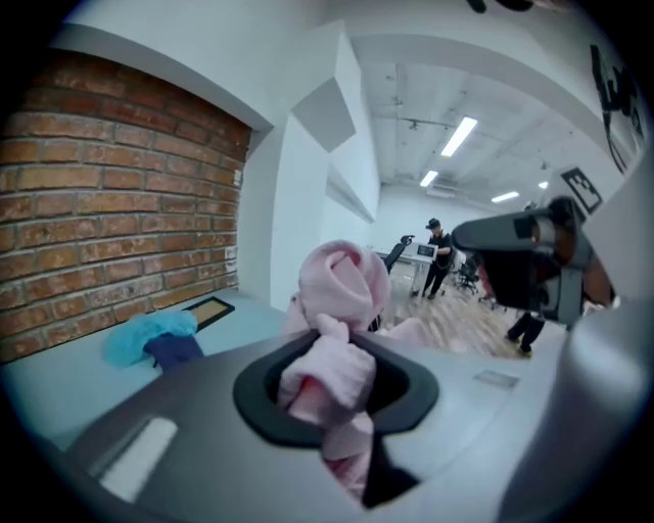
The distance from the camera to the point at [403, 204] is 4.63 m.
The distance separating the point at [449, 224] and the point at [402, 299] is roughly 3.64 m.
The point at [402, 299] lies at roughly 2.50 m from the camera.
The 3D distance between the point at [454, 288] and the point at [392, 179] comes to 3.73 m.
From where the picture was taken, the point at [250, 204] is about 0.54 m away.
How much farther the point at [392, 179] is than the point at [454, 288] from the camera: 1.24 m.
